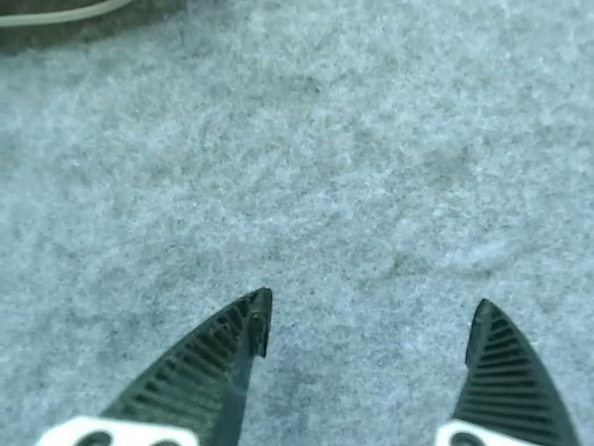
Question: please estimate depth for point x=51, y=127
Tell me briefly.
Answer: The camera is 146mm from point x=51, y=127.

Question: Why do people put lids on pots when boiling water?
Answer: A lid traps heat, so the water boils faster and uses less energy.

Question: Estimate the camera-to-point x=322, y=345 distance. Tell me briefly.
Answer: Roughly 135mm.

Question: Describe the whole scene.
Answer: Two dark, ridged gripper fingers with white parts at their bases reach in from the bottom of the photo, spread apart. Below them is a mottled grey, felt-like surface that is mostly empty. Part of a dark object with a pale curved edge shows in the top left corner.

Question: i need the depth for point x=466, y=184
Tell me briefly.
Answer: The camera is 143mm from point x=466, y=184.

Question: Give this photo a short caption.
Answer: Open gripper above a felt-like surface

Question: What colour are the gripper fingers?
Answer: Black or very dark

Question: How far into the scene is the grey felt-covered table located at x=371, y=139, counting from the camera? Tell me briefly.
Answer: Roughly 146mm from the viewpoint.

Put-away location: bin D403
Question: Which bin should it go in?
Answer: D403

